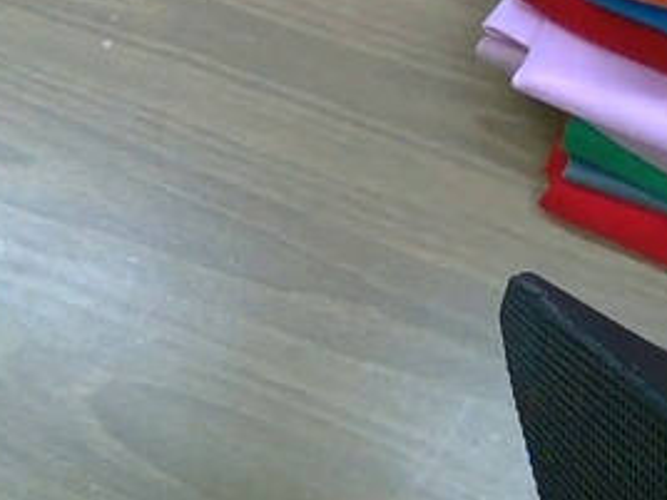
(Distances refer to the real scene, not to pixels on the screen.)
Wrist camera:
As the crow flies, pixel [578, 394] to pixel [205, 167] is 24.5cm.
Between pixel [125, 476] and pixel [51, 381], the distance is 4.1cm.
Looking at pixel [205, 167] and pixel [596, 473], the one further back is pixel [205, 167].
Pixel [51, 381] has a depth from the camera of 33.1cm.
Out of pixel [125, 476] and pixel [578, 394], the one further from the camera is pixel [125, 476].
In camera coordinates, pixel [232, 85] has a depth of 35.7cm.
Seen from the camera, pixel [354, 31] lies at a depth of 36.2cm.
